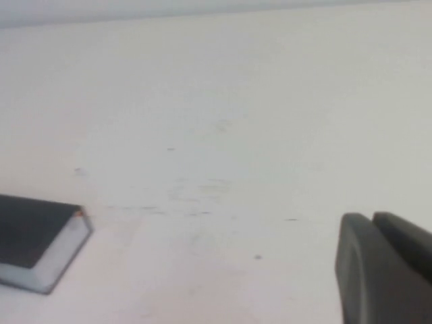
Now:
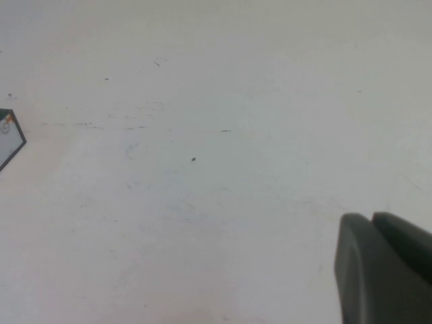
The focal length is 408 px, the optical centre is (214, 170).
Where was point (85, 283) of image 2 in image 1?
out of view
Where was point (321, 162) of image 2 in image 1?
hidden
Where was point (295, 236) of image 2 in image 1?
out of view
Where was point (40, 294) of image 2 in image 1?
out of view
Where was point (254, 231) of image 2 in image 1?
out of view
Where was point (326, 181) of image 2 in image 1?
hidden
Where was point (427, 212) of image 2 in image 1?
out of view
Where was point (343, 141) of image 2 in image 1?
hidden
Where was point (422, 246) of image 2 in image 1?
on the gripper
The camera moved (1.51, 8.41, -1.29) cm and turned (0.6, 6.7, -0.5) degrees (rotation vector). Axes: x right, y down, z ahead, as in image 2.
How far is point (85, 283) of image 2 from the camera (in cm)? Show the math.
In image 1: out of view, so can't triangulate
Estimated depth ≈ 26.5 cm
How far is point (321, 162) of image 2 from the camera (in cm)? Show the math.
In image 1: hidden, so can't triangulate
Estimated depth ≈ 35.3 cm
